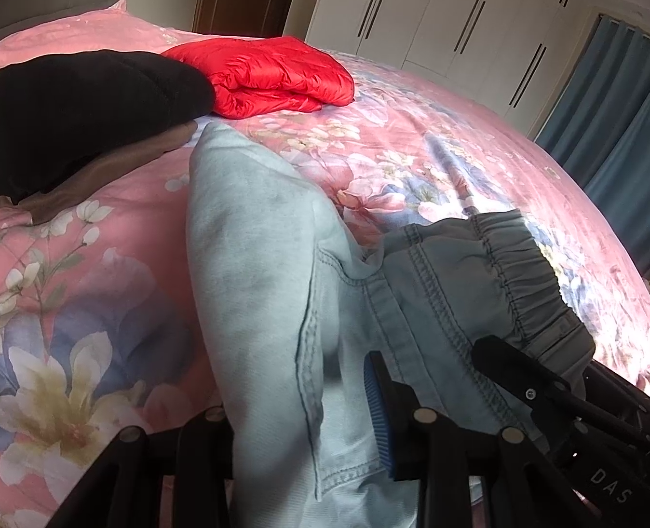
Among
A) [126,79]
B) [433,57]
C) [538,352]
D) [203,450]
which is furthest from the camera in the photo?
[433,57]

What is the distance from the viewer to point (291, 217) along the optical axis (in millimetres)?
116

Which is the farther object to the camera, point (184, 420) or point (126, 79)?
point (126, 79)

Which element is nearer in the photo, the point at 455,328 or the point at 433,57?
the point at 455,328

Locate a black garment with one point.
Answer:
(84, 110)

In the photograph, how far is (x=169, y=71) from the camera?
22.3 centimetres

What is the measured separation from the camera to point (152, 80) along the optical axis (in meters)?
0.209

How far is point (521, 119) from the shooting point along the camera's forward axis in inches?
84.11

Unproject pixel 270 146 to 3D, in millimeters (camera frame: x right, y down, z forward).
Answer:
(-57, -124, 292)

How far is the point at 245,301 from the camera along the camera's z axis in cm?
9.1

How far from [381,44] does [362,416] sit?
2.381 metres

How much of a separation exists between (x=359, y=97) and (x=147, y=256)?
45.1cm

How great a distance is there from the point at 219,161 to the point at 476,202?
1.024ft

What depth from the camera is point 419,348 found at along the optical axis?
13.7 centimetres

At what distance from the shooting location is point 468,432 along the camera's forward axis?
0.068m

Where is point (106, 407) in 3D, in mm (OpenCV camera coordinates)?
(-113, 71, 107)

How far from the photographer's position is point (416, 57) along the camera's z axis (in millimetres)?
1793

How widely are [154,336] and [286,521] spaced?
0.120 metres

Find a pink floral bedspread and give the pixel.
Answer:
[60,269]
